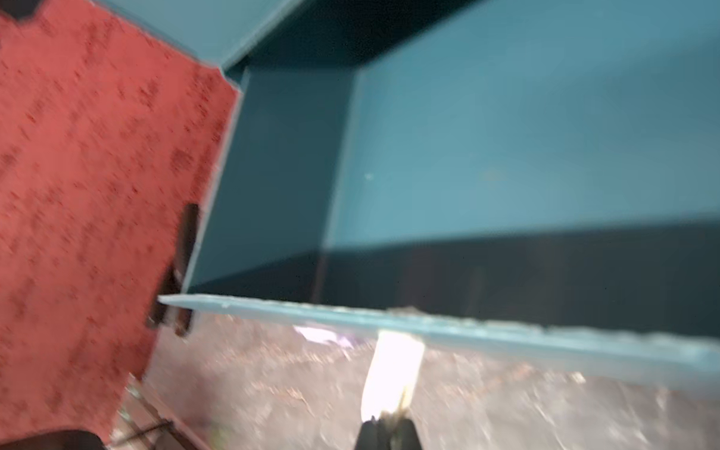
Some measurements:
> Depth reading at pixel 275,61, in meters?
0.172 m
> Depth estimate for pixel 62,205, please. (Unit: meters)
0.577 m
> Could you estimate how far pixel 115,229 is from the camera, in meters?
0.617 m
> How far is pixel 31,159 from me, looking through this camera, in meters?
0.557 m
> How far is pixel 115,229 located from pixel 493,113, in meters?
0.631 m
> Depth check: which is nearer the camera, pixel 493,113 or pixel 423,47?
pixel 493,113
